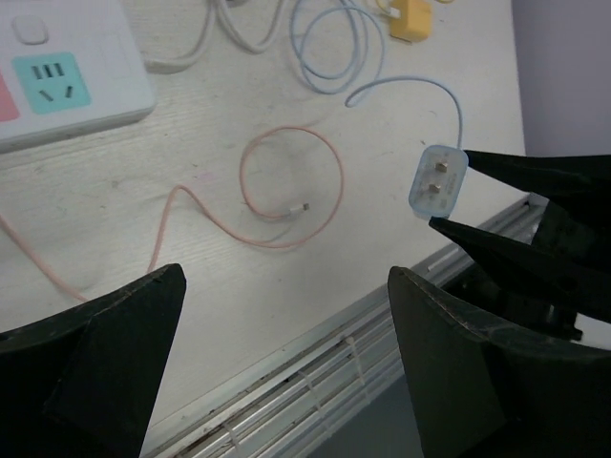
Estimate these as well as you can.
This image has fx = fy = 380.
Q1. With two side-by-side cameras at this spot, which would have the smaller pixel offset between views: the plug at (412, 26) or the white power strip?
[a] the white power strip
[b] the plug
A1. b

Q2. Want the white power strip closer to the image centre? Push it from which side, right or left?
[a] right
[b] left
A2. b

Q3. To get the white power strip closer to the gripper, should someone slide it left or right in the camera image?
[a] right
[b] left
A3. a

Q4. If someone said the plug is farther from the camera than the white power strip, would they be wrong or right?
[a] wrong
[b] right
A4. b

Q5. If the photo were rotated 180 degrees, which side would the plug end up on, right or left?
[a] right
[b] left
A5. b

